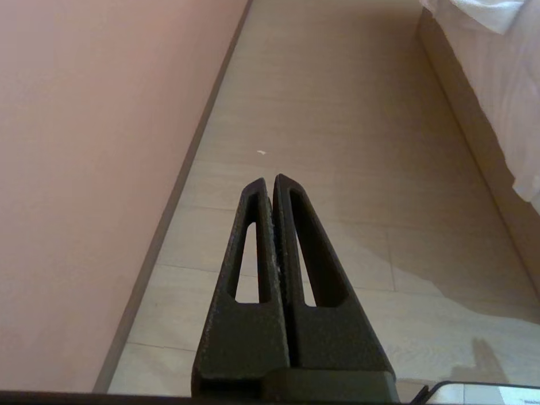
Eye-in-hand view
which farther the spot at x=401, y=107 or the spot at x=258, y=157: The spot at x=401, y=107.
which farther the spot at x=19, y=382 or the spot at x=210, y=68: The spot at x=210, y=68.
which farther the spot at x=413, y=204 or the spot at x=537, y=261: The spot at x=413, y=204.
point-to-point distance the spot at x=401, y=107–the spot at x=413, y=204: 19.1 in.
